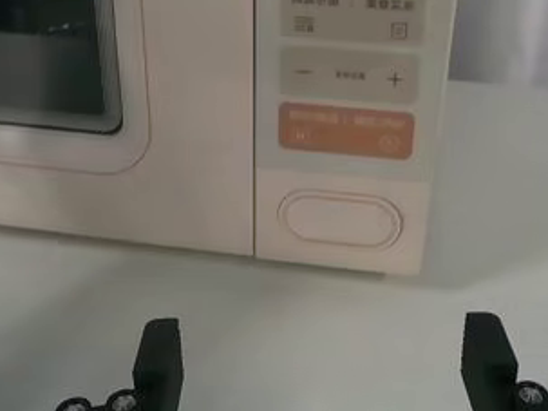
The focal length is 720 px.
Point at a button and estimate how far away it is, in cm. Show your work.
Location: (328, 218)
Edge pixels: (279, 214), (399, 223)
Size in the image = √((399 − 279)² + (223 − 214)²) = 120 px
True size ≈ 5.6 cm
Distance = focal length × true size / size in the image = 720 × 5.6 / 120 = 33.6 cm
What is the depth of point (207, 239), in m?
0.348
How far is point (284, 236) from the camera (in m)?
0.338
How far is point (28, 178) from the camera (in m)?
0.351
